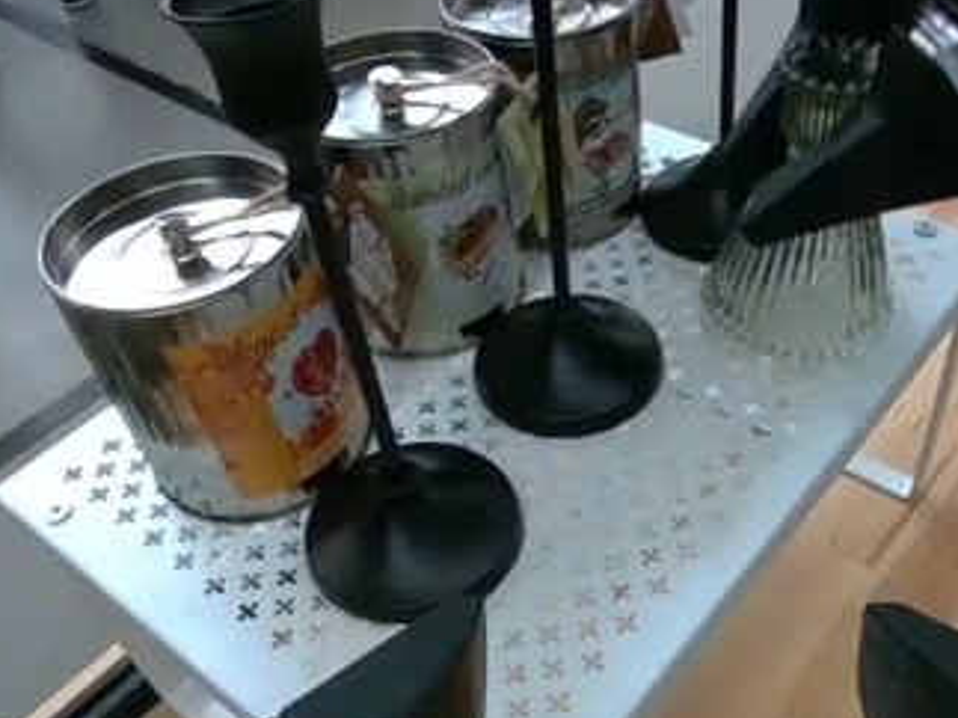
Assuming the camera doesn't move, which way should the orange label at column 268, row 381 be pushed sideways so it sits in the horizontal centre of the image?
Right
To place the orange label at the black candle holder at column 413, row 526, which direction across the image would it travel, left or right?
Right
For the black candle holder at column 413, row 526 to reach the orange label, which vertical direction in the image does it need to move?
Up
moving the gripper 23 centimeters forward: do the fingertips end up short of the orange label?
No
